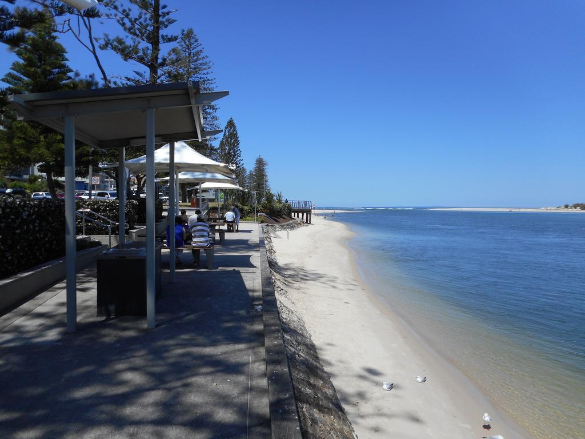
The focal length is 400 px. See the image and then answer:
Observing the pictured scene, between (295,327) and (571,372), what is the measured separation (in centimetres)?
451

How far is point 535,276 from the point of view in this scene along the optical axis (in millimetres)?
15469

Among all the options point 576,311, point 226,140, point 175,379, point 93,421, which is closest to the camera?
point 93,421

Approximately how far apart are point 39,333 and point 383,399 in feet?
12.6

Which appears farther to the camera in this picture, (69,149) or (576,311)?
(576,311)

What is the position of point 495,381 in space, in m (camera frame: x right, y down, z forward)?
(2.96, 2.37, 5.85)

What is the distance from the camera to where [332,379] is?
5.07 metres

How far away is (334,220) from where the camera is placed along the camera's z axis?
61031 mm

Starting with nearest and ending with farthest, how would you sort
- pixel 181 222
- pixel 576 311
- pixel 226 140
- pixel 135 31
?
pixel 181 222, pixel 576 311, pixel 135 31, pixel 226 140

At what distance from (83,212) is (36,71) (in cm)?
500

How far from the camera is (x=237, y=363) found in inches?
134

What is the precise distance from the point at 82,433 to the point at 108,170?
1708cm

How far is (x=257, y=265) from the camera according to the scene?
26.0ft

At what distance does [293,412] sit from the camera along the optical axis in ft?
8.57

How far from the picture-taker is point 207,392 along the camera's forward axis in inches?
115

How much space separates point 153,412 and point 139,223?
11.0 meters

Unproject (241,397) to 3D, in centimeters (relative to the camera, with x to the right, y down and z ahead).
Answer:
(-37, 128, 288)

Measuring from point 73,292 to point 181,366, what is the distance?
62.2 inches

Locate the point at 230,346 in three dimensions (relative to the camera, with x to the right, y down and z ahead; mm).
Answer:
(-583, 1189, 3764)

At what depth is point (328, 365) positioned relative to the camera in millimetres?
5523

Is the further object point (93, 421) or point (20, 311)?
point (20, 311)

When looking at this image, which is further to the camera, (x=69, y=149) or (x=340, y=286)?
(x=340, y=286)

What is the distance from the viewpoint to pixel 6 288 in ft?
15.5
